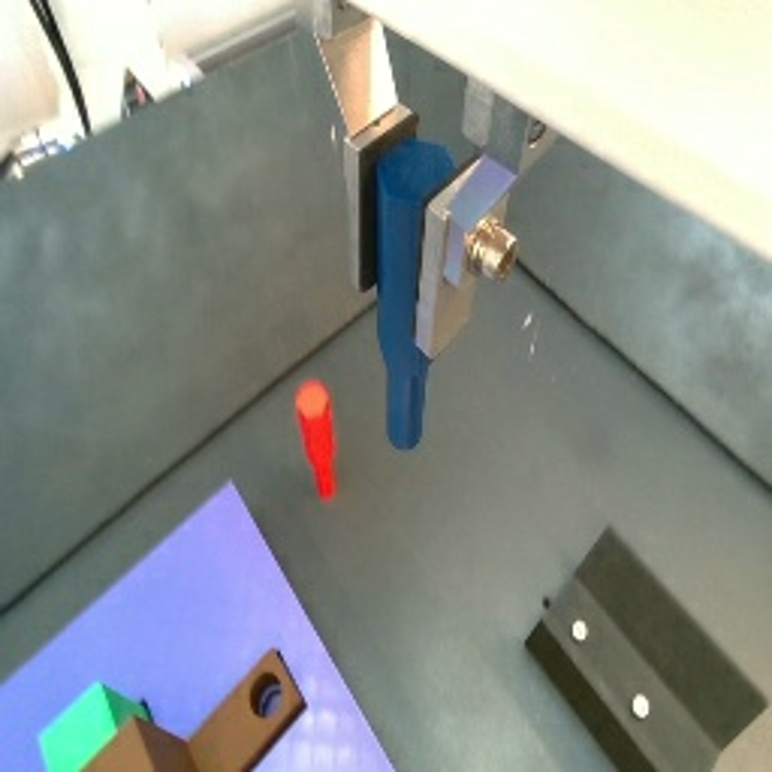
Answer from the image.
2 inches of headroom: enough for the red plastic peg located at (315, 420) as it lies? no
